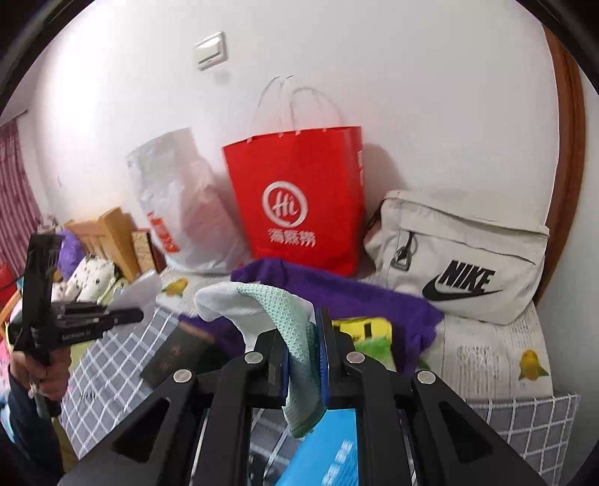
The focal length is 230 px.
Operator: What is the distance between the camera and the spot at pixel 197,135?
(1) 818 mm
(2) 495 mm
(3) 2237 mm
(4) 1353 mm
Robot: (2) 495 mm
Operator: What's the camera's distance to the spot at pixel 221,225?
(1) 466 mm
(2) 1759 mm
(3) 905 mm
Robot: (1) 466 mm
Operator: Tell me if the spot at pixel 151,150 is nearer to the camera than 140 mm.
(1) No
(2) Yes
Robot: (1) No
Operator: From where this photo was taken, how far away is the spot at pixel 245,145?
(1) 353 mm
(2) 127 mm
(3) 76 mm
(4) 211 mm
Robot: (1) 353 mm
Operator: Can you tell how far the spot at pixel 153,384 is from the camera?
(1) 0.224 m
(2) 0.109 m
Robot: (1) 0.224 m
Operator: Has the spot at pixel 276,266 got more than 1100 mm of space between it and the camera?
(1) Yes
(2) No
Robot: (2) No
